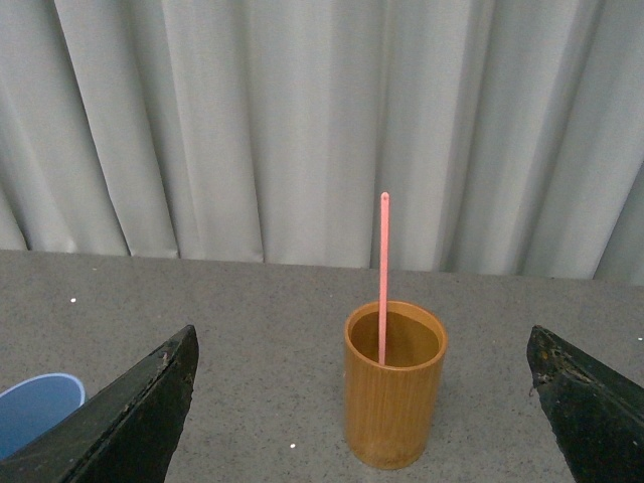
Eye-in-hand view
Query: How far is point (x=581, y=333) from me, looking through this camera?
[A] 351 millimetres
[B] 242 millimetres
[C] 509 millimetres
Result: [C]
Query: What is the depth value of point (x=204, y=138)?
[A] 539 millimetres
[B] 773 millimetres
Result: [A]
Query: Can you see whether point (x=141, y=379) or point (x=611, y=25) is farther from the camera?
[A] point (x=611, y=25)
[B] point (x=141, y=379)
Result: [A]
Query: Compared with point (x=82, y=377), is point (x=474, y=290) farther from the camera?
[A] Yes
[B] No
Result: [A]
